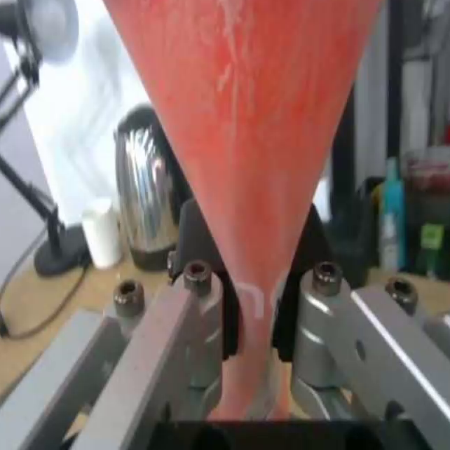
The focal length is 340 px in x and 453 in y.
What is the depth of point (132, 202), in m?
0.580
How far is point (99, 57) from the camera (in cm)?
73.7
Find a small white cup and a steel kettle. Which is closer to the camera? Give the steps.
Small white cup: at (99, 217), depth: about 64.5 cm
Steel kettle: at (153, 188), depth: about 56.9 cm
Depths: 56.9 < 64.5
Closer to the camera: steel kettle
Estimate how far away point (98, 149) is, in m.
0.869
